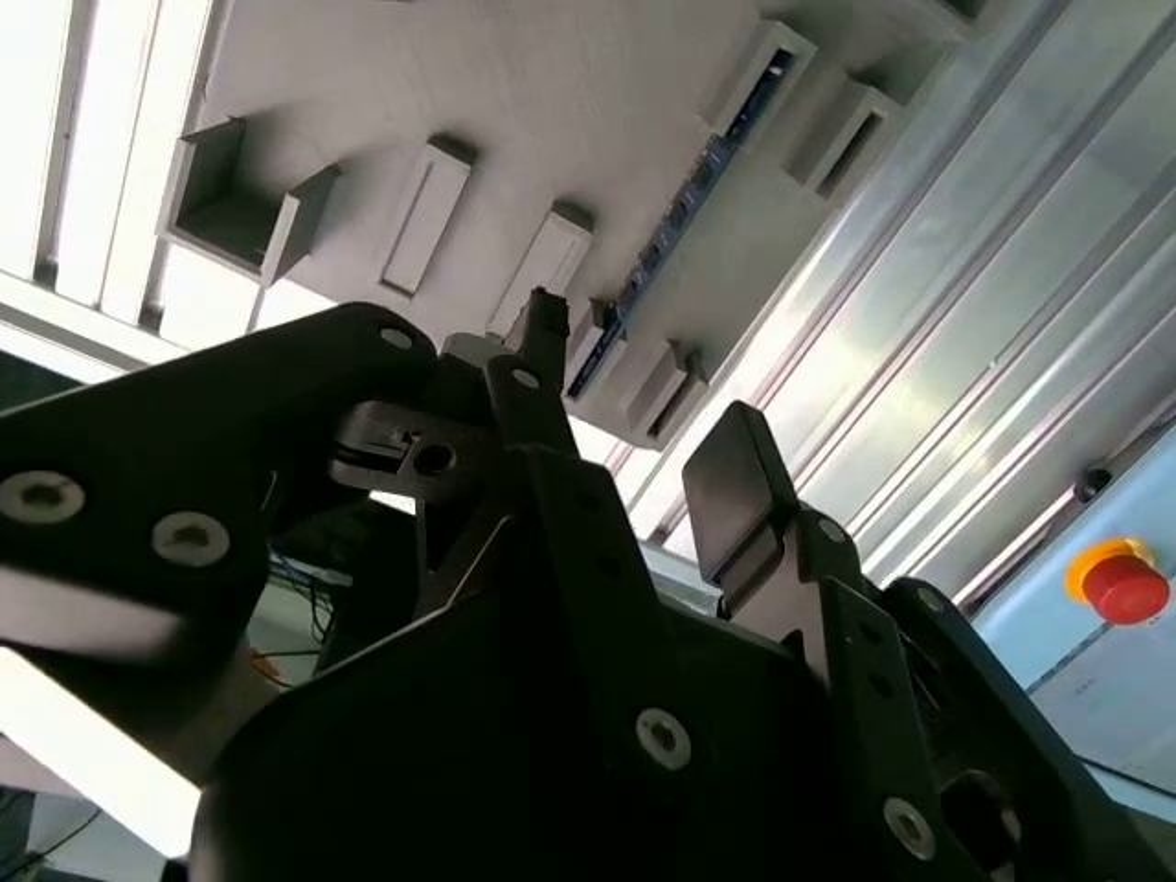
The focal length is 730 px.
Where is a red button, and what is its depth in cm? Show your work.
Location: (1125, 588)
Opposite edges: (1101, 614), (1149, 566)
Apparent size = sqrt((1149 - 1101)^2 + (614 - 566)^2) = 68 px
Actual size ≈ 2.7 cm
Distance = focal length * actual size / apparent size = 730 * 2.7 / 68 = 29.0 cm
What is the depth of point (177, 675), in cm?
6.6
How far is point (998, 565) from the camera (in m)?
0.360
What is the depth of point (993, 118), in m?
0.252
